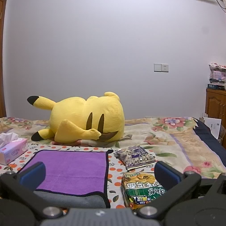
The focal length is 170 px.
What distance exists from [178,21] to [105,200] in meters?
2.02

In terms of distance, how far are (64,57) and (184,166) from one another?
5.588 feet

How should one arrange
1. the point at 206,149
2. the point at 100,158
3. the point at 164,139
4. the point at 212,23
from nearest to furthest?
the point at 100,158 → the point at 206,149 → the point at 164,139 → the point at 212,23

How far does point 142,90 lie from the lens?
1828 mm

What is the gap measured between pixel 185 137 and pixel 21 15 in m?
2.31

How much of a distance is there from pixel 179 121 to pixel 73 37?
1461 mm

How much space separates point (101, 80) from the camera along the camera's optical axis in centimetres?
182.5

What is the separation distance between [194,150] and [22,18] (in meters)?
2.33

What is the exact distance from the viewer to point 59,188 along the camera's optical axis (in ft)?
1.32

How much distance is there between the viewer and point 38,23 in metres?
1.70

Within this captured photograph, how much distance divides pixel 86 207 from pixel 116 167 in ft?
0.77

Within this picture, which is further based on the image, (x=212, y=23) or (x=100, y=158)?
(x=212, y=23)

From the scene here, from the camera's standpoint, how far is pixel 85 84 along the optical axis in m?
1.84

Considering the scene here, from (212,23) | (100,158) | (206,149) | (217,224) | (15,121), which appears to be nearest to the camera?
(217,224)

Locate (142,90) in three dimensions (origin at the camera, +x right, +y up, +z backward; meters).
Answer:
(0.330, 0.260, -1.828)

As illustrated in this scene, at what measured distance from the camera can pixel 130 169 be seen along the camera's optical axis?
0.52 metres

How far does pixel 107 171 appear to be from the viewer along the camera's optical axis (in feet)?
1.66

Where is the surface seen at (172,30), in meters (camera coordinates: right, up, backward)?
(0.710, 0.975, -1.681)

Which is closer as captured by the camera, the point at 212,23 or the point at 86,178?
the point at 86,178

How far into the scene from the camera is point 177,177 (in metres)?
0.09

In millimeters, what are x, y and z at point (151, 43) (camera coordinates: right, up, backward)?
(442, 786, -1725)

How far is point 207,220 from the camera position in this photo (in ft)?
0.14

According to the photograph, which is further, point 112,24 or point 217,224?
point 112,24
